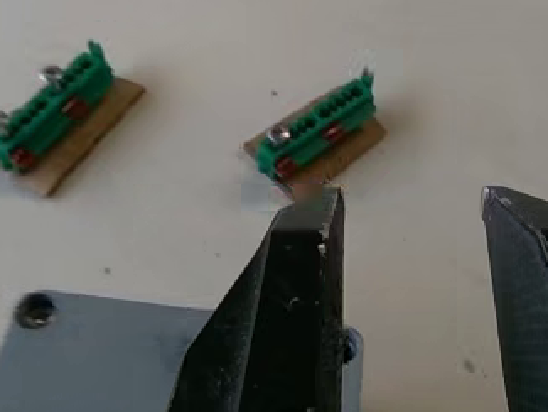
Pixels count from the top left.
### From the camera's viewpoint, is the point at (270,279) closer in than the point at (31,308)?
yes

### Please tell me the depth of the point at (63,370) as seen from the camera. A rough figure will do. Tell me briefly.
136mm or so.

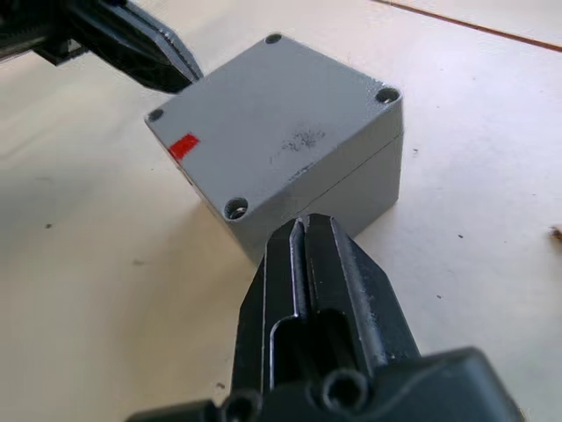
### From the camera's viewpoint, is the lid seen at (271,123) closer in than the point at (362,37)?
yes

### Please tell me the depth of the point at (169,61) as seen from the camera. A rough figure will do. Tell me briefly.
160mm or so.

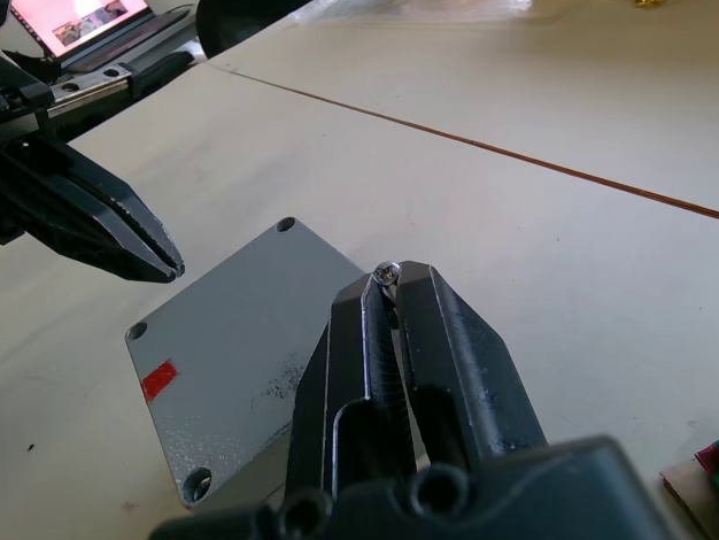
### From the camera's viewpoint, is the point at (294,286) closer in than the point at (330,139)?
yes

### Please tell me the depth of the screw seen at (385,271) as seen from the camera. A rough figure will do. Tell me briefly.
105mm or so.

